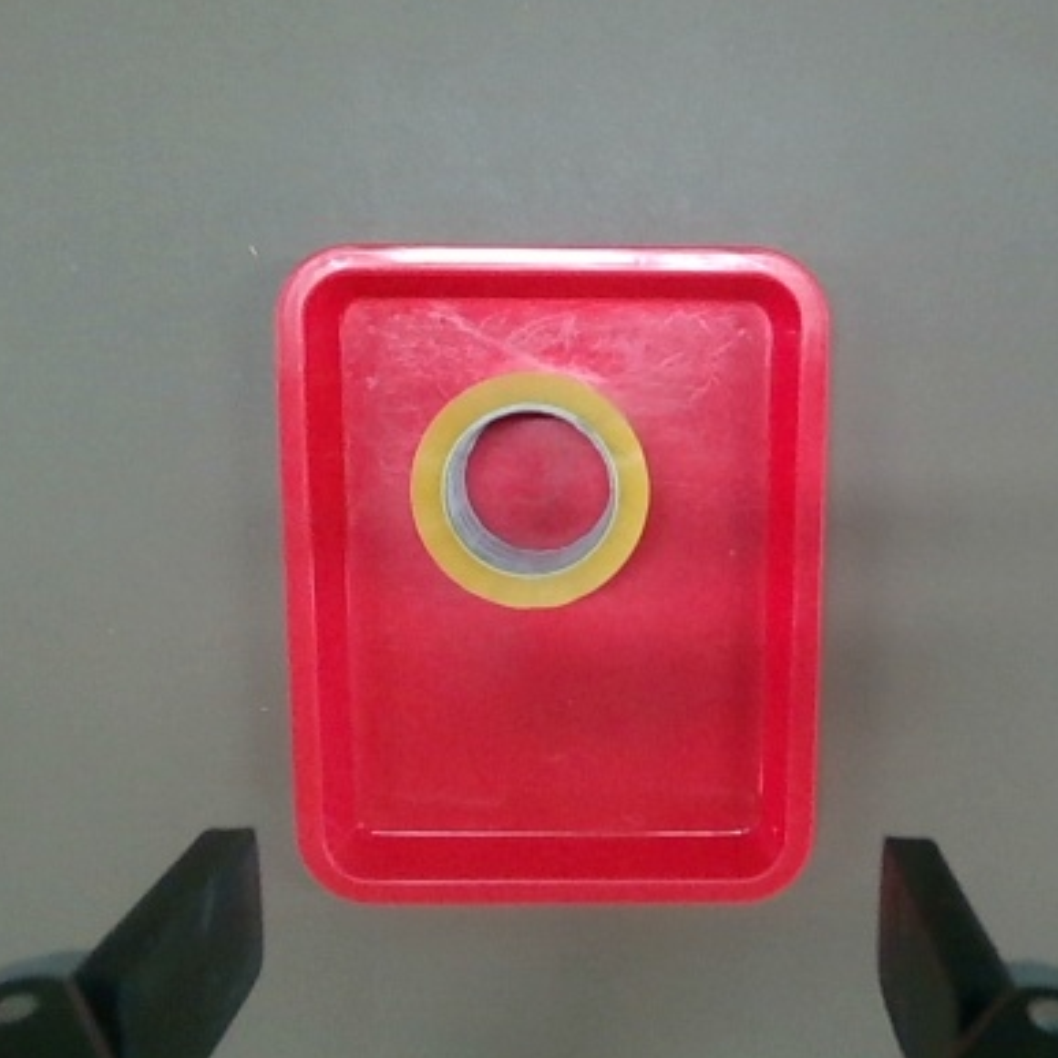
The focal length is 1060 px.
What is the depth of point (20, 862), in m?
0.57
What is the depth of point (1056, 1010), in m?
0.10
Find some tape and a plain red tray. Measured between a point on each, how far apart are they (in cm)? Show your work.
Tape: pixel (498, 570), depth ≈ 49.8 cm
Plain red tray: pixel (616, 744), depth ≈ 56.5 cm
Difference across the image ≈ 11.3 cm
Depth difference = 56.5 − 49.8 = 6.7 cm
Total distance = √(difference across the image² + depth difference²) = √(11.3² + 6.7²) = 13.1 cm
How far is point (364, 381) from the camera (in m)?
0.54
